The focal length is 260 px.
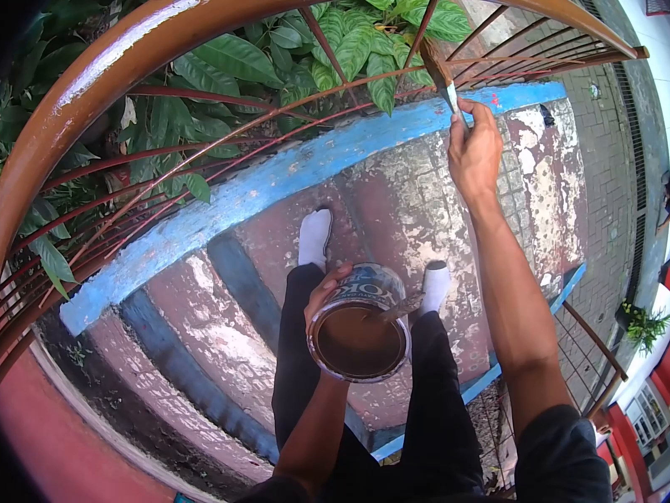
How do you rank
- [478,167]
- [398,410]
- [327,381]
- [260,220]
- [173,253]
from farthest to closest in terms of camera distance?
[398,410]
[260,220]
[173,253]
[327,381]
[478,167]

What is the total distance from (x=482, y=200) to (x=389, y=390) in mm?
1061

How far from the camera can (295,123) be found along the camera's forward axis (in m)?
0.71

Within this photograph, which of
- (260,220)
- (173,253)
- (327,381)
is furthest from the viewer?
(260,220)

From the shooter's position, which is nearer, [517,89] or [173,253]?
[173,253]

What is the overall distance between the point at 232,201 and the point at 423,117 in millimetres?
674

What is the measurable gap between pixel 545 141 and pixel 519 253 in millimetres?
1406

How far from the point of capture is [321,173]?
0.72 m

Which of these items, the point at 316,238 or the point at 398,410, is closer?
the point at 316,238

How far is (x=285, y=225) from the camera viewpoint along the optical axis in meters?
0.82

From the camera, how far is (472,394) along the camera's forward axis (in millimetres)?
1201

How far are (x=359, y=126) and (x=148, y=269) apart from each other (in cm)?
79.0

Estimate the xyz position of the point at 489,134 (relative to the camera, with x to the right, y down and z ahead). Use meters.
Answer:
(0.197, -0.153, 0.264)

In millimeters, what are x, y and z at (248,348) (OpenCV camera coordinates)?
(-298, 324, 796)

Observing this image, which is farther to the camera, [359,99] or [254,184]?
[359,99]

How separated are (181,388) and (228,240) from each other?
23.71 inches

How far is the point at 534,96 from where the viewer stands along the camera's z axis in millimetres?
893

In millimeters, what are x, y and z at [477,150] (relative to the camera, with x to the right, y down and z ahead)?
(179, -129, 273)

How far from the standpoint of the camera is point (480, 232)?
29.6 centimetres

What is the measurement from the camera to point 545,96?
36.10 inches

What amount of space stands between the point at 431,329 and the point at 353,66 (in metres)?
0.81

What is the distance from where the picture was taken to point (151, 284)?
749 millimetres

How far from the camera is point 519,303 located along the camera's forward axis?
0.842 ft
